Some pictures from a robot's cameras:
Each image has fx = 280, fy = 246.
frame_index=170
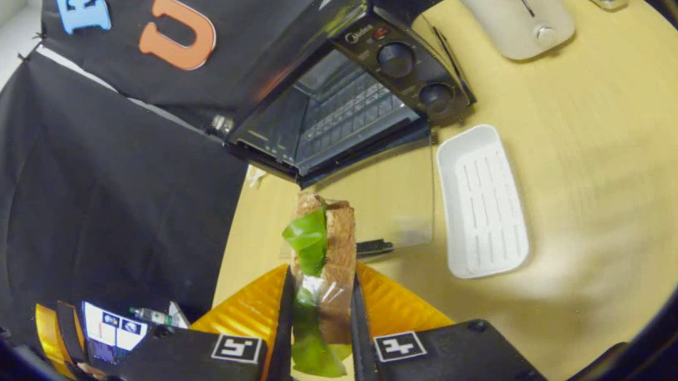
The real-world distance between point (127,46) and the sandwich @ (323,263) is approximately 100.3 cm.
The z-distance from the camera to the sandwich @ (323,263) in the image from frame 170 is 12.2 cm.
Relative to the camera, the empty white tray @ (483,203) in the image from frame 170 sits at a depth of 25.3 cm.
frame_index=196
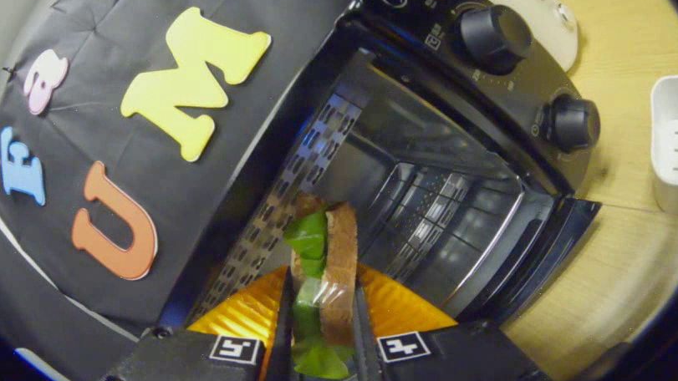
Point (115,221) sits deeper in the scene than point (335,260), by 36.6 cm.
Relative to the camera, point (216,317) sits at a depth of 8.9 cm.
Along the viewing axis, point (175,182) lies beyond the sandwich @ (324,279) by 39.3 cm.
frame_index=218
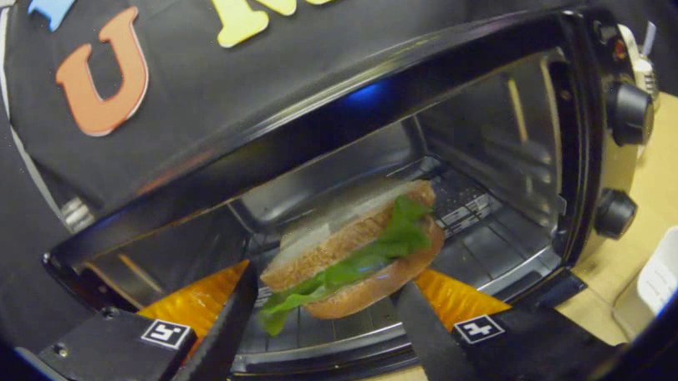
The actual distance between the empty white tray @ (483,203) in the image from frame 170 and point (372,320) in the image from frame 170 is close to 21.4 cm.
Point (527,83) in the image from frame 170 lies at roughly 24.7 cm from the camera.
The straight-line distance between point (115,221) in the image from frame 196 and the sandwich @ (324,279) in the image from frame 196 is 65.4 cm.
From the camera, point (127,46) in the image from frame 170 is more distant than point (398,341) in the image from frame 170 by 48.3 cm.
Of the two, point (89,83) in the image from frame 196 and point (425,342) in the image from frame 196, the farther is point (89,83) in the image from frame 196.
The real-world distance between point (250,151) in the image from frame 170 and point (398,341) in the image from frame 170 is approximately 42.9 cm.
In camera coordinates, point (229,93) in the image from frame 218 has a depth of 45.5 cm.
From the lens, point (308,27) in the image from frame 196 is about 48.2 cm away.
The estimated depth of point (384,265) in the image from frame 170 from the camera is 32.7 cm.
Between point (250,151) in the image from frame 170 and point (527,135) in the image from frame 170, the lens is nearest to point (527,135) in the image from frame 170.
